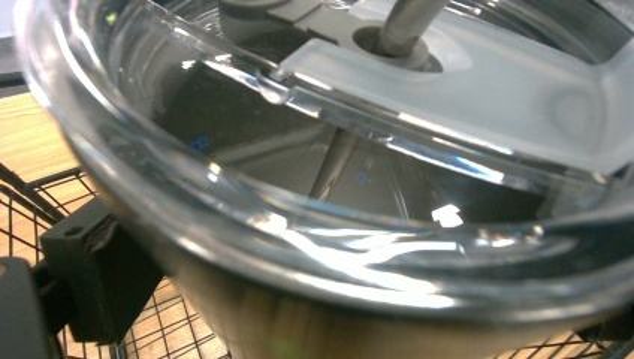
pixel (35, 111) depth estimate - 25.6 centimetres
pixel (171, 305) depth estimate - 17.3 centimetres
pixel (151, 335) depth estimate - 16.4 centimetres
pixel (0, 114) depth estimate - 25.1 centimetres
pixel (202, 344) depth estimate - 16.3 centimetres
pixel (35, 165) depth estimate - 22.5 centimetres
